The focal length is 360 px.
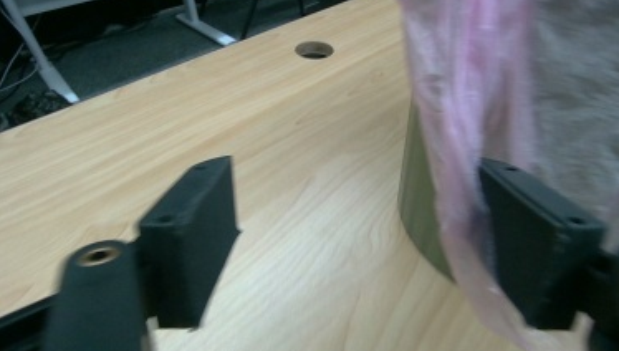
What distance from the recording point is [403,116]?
1.195 feet

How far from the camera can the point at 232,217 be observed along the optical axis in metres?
0.104

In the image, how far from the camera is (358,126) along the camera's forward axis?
13.84 inches

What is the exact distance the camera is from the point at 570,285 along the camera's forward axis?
7.0 centimetres

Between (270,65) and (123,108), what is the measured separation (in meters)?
0.170

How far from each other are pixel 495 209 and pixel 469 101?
30 millimetres

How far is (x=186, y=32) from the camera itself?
1951 mm

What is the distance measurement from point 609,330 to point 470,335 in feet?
0.549

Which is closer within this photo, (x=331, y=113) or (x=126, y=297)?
(x=126, y=297)

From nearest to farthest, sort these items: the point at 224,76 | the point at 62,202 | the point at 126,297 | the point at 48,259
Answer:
the point at 126,297, the point at 48,259, the point at 62,202, the point at 224,76

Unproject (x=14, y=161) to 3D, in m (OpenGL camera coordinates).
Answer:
(-0.255, 0.012, -0.317)

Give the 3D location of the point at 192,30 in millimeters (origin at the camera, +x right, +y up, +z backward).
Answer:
(-632, 788, -1971)

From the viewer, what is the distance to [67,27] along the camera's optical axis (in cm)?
179.2

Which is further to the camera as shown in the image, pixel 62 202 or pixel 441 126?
pixel 62 202

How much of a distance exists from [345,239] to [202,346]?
114mm

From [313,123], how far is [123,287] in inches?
11.92

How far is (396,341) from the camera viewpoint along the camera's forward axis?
0.207 metres

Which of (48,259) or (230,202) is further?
(48,259)

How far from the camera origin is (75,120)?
35.9 cm

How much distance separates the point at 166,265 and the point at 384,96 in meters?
0.351

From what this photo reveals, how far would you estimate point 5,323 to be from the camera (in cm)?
6.2

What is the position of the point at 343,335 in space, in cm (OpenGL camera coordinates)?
(2.0, -9.4, -21.0)

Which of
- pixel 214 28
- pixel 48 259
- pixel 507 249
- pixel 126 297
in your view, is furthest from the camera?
pixel 214 28
